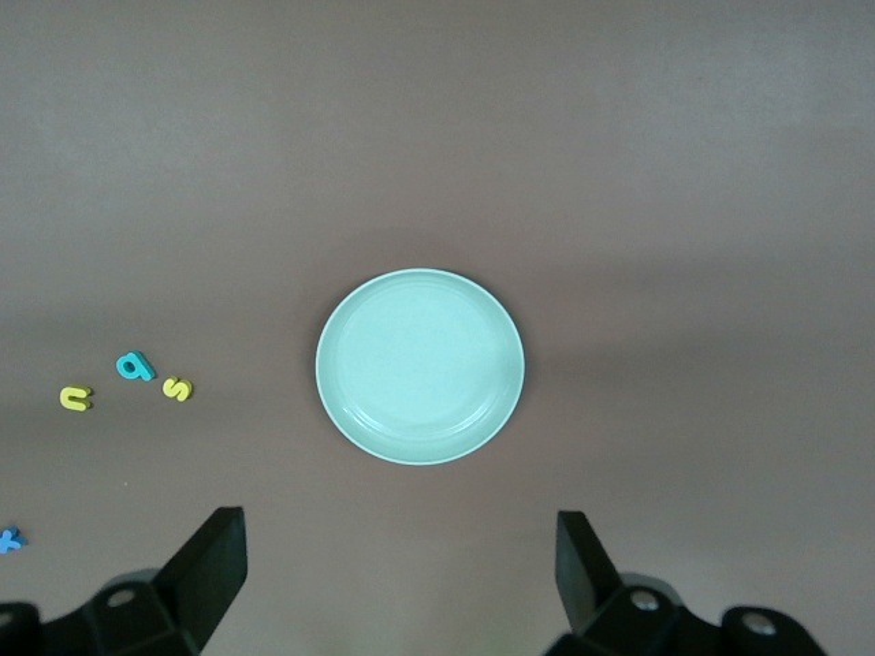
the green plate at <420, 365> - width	20.0 centimeters
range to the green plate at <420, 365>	52.8 centimeters
